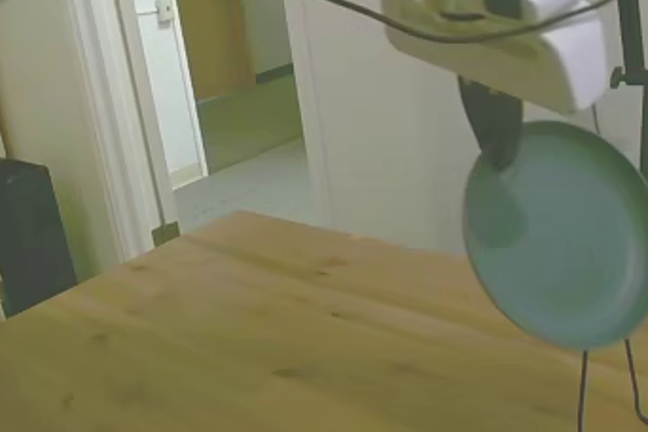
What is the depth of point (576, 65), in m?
0.497
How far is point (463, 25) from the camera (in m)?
0.562
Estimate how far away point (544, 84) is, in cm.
52.3
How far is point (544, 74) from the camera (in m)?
0.517
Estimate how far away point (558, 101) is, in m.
0.522
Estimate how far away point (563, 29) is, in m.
0.486
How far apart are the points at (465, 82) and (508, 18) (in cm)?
11.4
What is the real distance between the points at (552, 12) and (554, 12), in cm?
0.1
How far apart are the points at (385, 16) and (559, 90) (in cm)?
17.7
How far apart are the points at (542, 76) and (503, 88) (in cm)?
5.7
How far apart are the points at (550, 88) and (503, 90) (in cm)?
6.0
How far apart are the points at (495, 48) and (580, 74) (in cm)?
6.8
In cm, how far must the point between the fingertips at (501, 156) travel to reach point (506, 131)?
4.0
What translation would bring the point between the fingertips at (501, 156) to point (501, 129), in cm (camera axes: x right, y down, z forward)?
-0.9, -2.3, -4.1
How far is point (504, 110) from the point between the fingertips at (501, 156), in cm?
6.5
